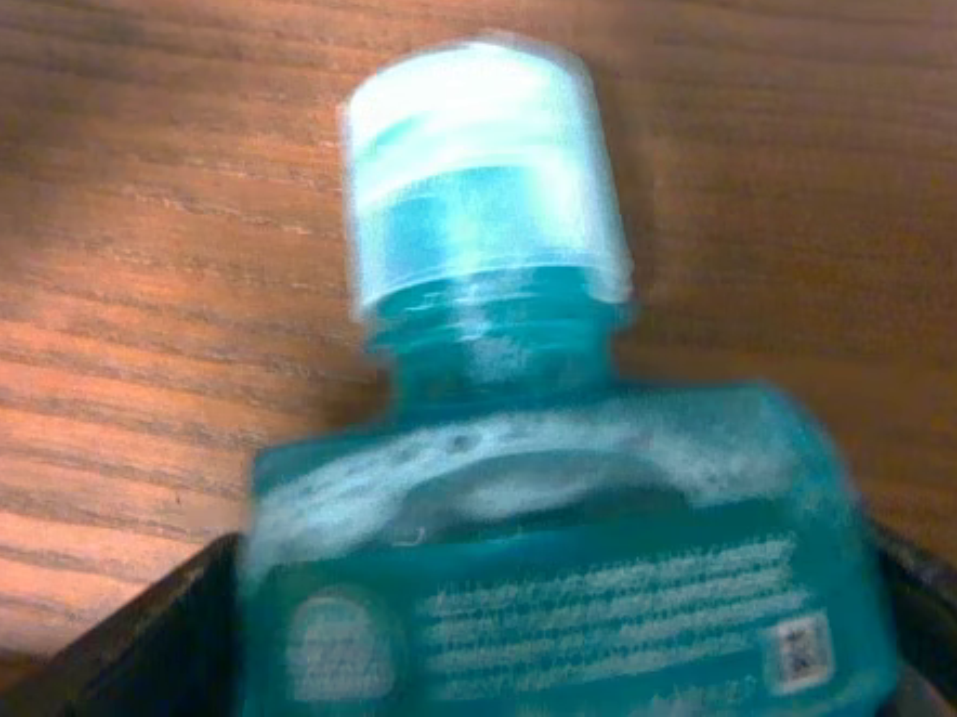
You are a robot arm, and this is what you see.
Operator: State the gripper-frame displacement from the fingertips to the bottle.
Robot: I'd say 0.2 inches to the right, 1.0 inches up and 0.8 inches back.
